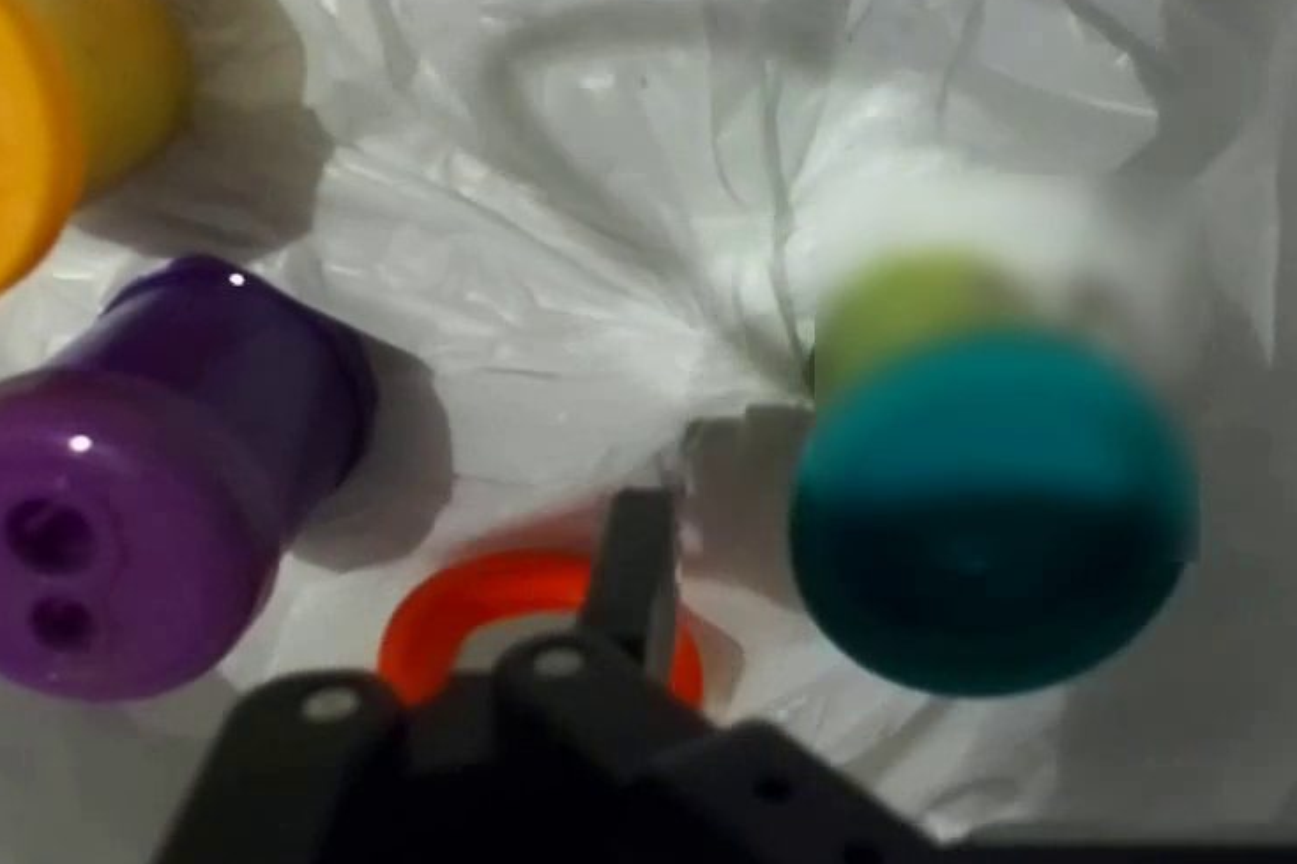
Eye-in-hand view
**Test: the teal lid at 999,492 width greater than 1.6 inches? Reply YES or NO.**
YES

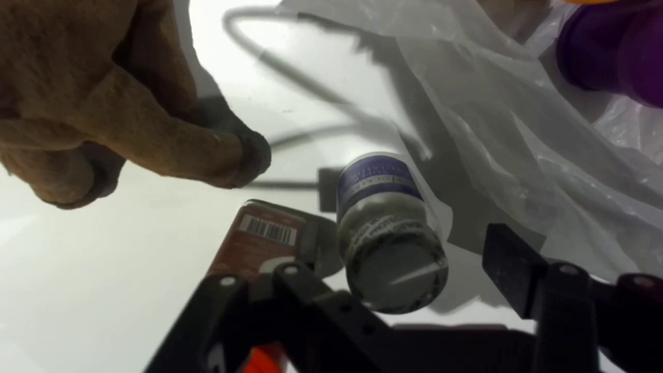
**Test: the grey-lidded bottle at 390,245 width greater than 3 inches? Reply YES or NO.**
NO

